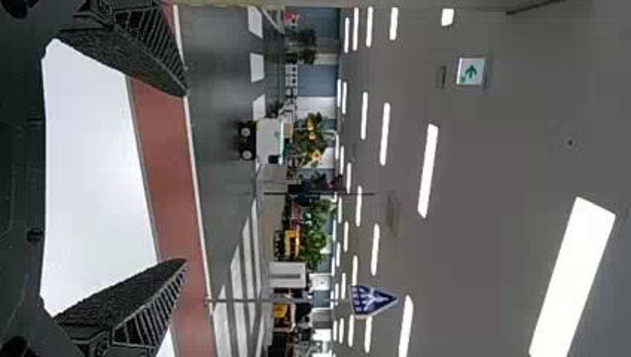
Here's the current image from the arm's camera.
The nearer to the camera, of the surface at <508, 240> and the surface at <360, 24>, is the surface at <508, 240>.
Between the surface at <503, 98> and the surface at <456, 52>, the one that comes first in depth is the surface at <503, 98>.
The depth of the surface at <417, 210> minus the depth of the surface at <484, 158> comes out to 180 cm.
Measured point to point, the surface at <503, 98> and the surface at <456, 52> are 112 cm apart.
